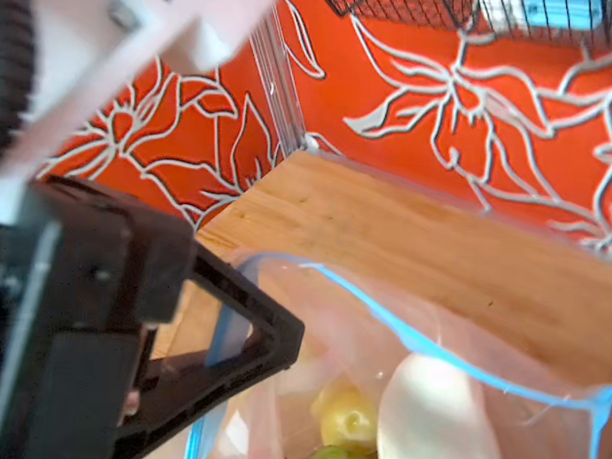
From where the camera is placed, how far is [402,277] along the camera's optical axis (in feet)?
1.84

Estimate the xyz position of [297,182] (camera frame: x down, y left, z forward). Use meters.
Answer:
(-0.067, 0.010, 0.745)

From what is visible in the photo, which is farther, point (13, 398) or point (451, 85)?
point (451, 85)

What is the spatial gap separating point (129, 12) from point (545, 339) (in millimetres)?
460

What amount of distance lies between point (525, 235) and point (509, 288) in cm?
8.2

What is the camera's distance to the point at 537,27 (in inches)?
11.98

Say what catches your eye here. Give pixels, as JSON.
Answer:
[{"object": "yellow potato", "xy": [345, 414]}, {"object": "zipper", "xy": [417, 338]}]

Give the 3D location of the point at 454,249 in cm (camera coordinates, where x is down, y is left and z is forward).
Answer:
(2.1, -17.6, 57.2)

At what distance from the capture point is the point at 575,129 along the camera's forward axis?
19.19 inches

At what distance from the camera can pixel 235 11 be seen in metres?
0.14

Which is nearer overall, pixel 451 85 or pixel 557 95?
pixel 557 95

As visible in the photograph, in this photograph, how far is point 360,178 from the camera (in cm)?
71.1

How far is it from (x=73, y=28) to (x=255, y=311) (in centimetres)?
9.5

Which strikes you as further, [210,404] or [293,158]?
[293,158]

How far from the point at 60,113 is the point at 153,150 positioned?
60.5cm

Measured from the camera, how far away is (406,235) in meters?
0.61

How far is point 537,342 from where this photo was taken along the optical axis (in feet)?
1.52

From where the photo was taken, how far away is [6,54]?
97 millimetres
